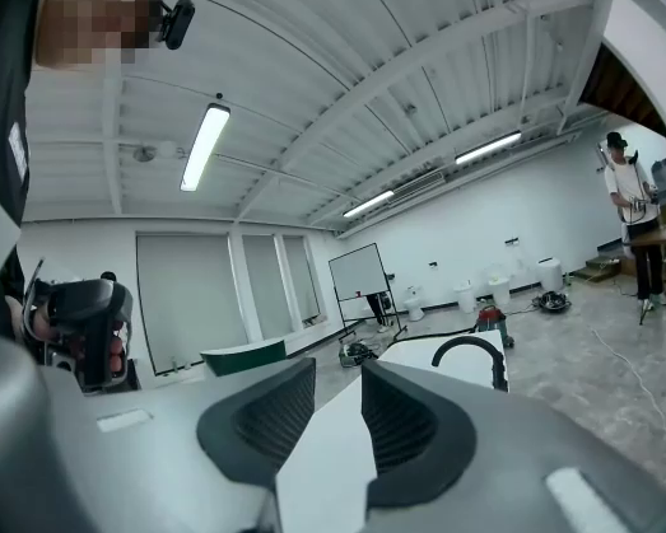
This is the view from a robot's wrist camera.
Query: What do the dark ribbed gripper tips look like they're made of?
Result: Black rubber or soft plastic
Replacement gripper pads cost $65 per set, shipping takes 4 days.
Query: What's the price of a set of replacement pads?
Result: $65 per set
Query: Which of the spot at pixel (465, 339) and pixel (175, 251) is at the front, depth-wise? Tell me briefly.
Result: The spot at pixel (465, 339), by the look of it.
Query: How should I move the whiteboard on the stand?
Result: Hold it by the frame with both hands and move it slowly so it doesn't tip.
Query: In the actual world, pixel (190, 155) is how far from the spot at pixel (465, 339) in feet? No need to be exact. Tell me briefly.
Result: Somewhere around 8 ft.
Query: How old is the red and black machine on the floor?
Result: Can't tell its age from a photo
